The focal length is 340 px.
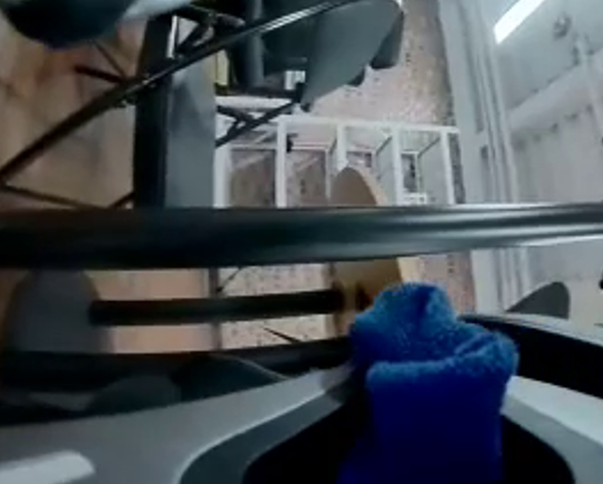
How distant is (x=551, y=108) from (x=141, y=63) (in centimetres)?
291.9

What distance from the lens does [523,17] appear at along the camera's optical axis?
6.499 feet

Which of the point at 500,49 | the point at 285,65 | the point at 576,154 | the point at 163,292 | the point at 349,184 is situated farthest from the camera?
the point at 500,49

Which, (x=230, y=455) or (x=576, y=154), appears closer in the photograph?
(x=230, y=455)

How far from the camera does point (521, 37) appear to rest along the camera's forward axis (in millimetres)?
2565

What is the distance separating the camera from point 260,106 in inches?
96.90

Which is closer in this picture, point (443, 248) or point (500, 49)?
point (443, 248)

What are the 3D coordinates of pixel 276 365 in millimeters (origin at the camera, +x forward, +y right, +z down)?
(652, -53, 229)

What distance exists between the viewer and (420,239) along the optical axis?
0.968 feet

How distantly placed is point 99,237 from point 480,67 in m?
3.720

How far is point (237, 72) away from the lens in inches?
36.90

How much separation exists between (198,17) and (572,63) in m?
3.055

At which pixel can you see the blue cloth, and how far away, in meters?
[413, 469], 0.079 meters

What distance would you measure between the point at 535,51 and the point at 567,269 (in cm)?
213.3

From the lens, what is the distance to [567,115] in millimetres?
2194

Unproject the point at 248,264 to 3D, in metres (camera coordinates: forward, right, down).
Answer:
(0.297, -0.044, 0.019)

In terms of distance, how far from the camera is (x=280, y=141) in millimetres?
2324

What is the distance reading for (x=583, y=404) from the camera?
0.064 meters
